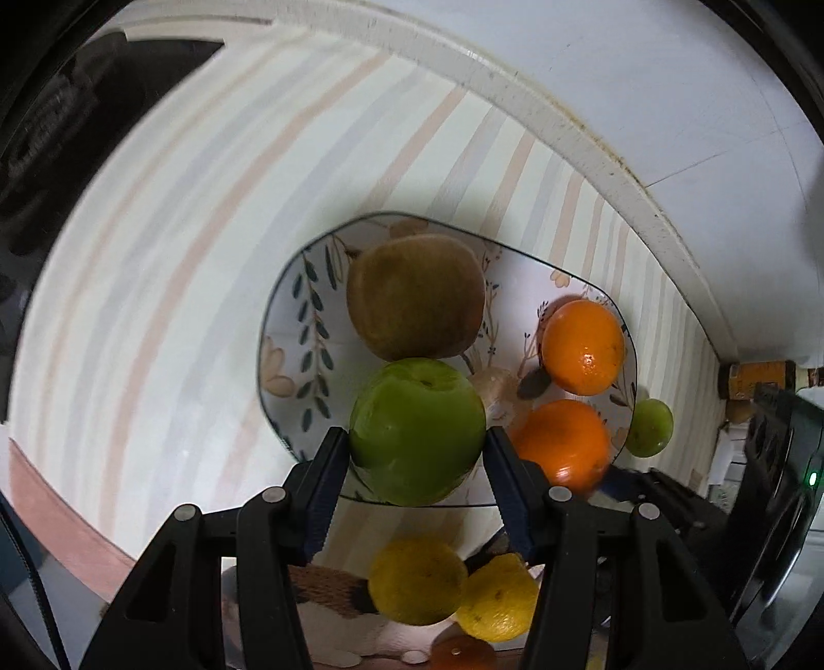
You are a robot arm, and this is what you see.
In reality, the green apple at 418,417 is 5 cm wide.
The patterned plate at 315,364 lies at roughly 16 cm from the camera.
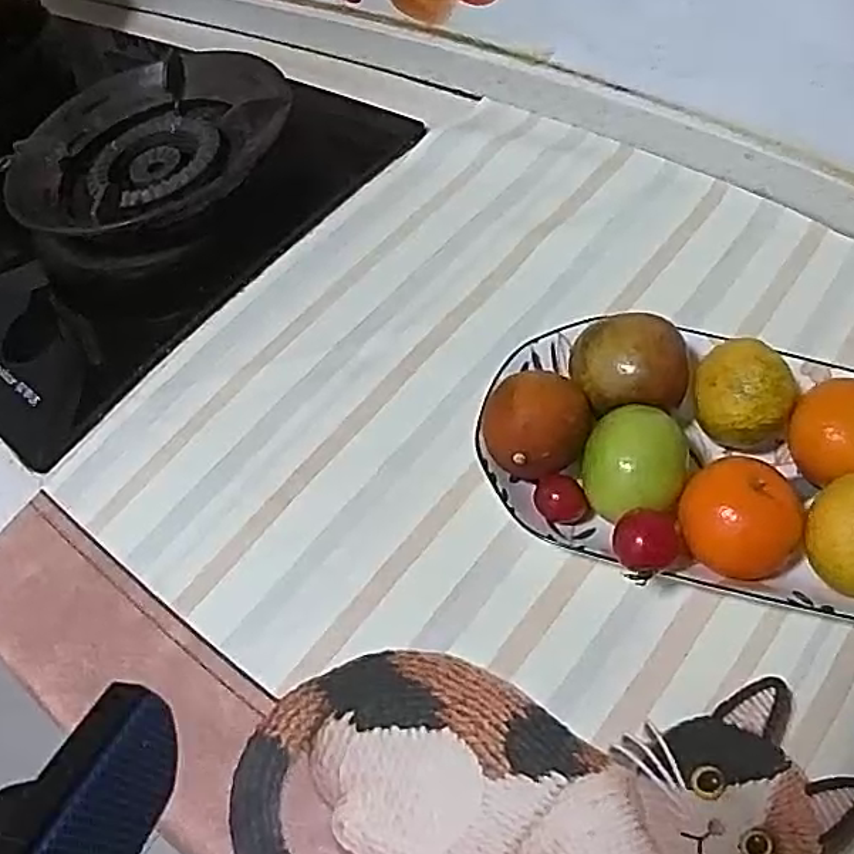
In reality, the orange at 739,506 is 6 cm wide.
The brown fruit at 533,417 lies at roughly 43 cm from the camera.
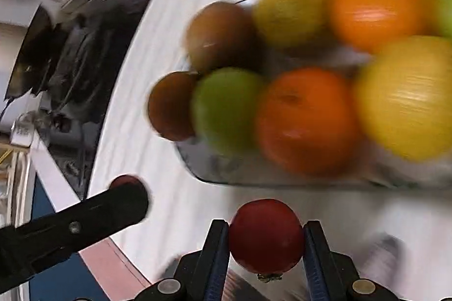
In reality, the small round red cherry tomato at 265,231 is 3 cm wide.
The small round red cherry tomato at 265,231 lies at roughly 11 cm from the camera.
